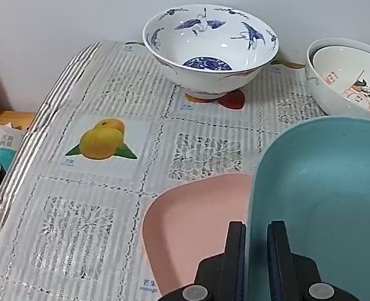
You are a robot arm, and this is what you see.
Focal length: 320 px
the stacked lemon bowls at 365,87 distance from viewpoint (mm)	450
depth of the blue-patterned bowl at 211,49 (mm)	473
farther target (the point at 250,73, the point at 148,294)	point at 250,73
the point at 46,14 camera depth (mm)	507
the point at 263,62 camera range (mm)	393
